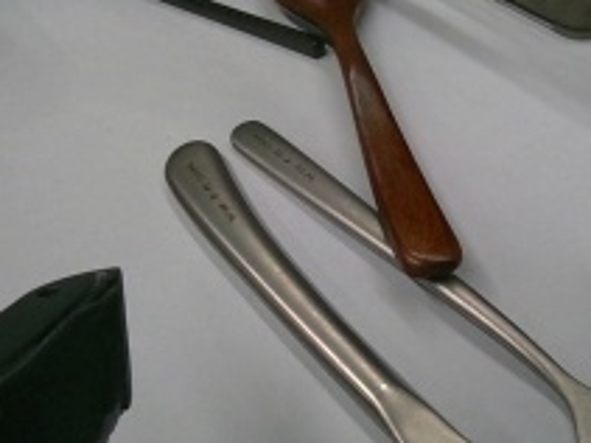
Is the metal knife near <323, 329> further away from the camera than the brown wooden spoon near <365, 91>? No
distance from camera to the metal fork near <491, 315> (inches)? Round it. 6
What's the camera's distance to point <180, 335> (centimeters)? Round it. 16
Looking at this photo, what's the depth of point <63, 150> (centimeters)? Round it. 21
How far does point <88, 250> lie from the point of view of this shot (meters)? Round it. 0.18
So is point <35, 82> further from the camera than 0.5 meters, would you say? No
